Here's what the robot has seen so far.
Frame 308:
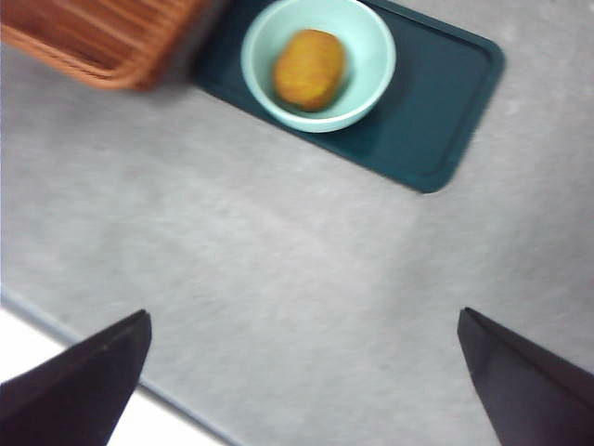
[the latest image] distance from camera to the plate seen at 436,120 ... 382 mm
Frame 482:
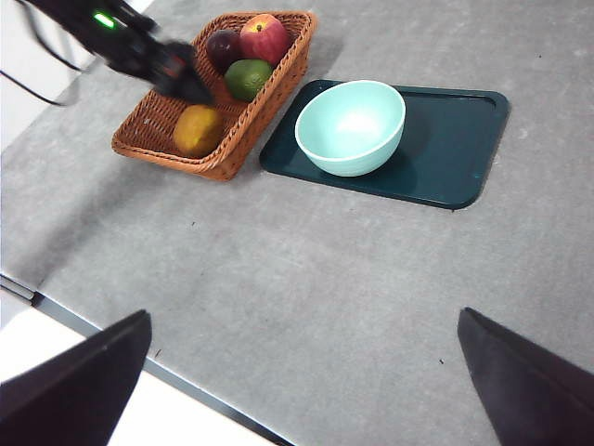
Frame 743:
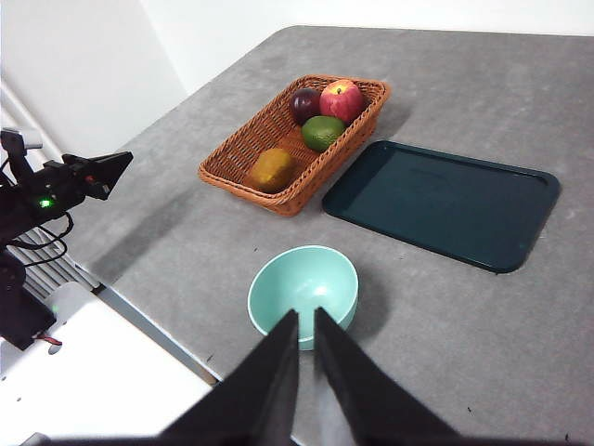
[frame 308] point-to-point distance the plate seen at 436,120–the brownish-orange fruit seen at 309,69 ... 125 mm
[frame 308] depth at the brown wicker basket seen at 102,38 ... 419 mm
